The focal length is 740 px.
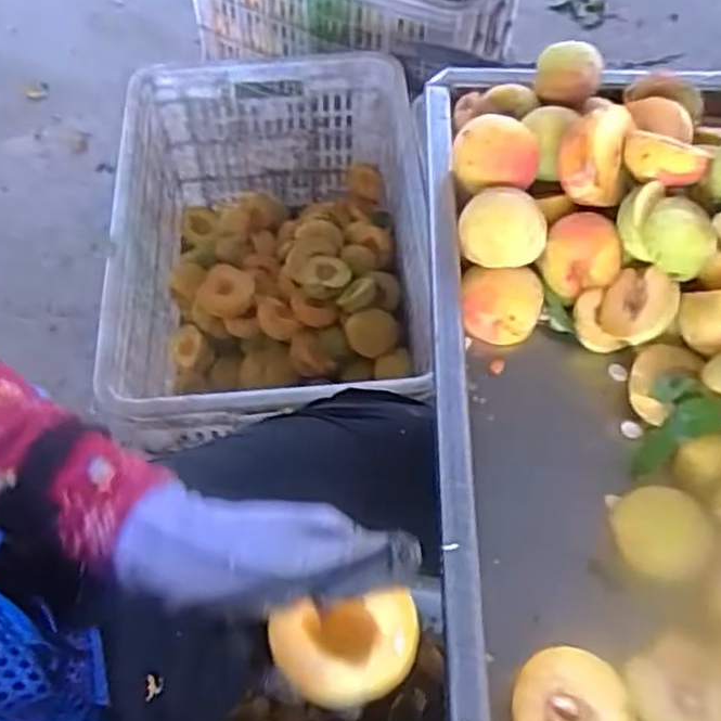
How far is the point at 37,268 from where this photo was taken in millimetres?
1133

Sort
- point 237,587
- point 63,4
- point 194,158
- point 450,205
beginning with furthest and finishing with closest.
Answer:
point 63,4 > point 194,158 > point 450,205 > point 237,587

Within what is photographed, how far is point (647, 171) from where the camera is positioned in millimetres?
549

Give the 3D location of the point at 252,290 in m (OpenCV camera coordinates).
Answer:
(-0.140, -0.091, 0.949)

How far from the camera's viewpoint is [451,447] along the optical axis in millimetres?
488

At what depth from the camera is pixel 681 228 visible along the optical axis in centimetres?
52.0

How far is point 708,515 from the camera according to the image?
1.631 ft

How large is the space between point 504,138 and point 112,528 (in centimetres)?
41.6

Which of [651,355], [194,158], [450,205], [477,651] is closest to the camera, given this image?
[477,651]

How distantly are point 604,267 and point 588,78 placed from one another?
178 millimetres

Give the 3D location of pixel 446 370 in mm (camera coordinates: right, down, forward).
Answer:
(60, 7, 520)

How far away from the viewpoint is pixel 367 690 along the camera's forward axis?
349mm

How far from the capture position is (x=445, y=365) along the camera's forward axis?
1.705 feet

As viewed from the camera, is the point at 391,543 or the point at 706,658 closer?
the point at 391,543

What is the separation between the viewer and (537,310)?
58.3cm

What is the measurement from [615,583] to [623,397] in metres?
0.148

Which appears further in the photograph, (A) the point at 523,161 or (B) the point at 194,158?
(B) the point at 194,158

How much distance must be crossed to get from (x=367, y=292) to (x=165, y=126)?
386 mm

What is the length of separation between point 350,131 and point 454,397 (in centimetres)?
67.3

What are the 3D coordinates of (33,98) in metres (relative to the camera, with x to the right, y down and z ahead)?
(-0.594, -0.475, 1.327)

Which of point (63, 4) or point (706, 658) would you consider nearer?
point (706, 658)

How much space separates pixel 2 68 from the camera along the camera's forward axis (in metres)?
1.365

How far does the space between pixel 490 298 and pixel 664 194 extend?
14.6 centimetres
